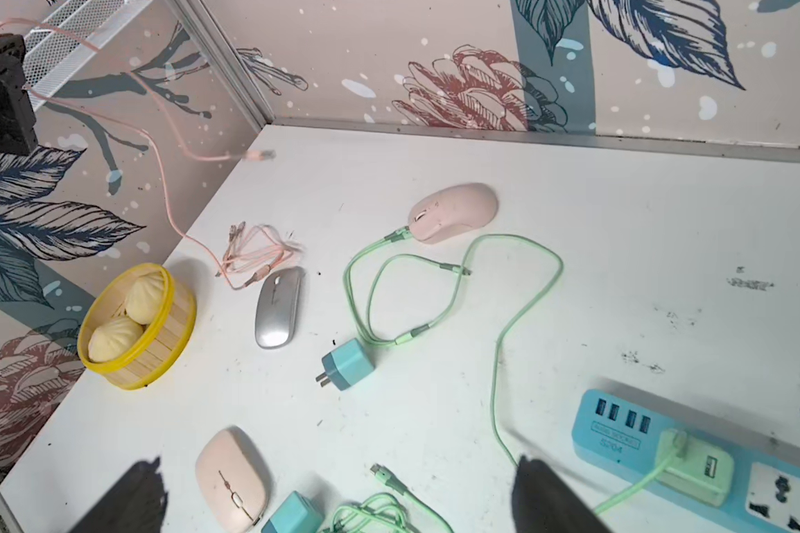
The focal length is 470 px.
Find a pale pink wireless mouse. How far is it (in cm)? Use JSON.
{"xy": [459, 209], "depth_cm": 57.2}
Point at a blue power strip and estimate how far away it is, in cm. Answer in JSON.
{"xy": [787, 507], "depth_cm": 30.9}
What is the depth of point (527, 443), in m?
0.422
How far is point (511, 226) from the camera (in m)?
0.563
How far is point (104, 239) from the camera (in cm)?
80.2
